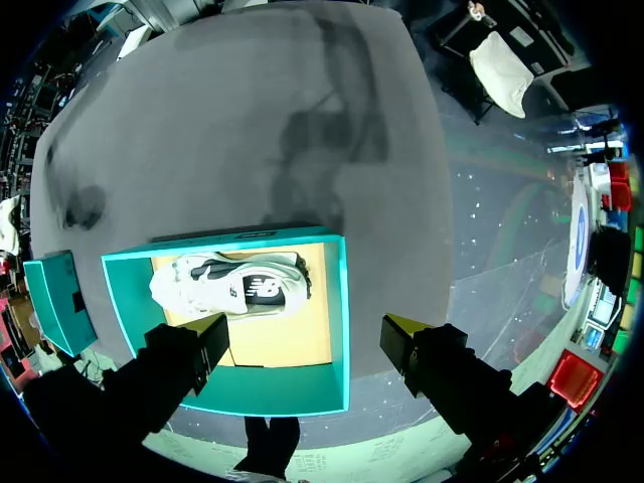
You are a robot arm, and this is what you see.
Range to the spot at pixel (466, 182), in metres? Around 1.14 m.
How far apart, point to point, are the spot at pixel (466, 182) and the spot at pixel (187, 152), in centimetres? Around 153 cm, point to point.
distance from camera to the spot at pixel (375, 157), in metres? It's about 0.36 m away.
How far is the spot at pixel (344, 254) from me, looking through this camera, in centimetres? Approximately 24 cm.
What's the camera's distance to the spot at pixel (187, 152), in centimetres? The depth is 33 cm.
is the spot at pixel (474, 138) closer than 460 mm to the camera No.
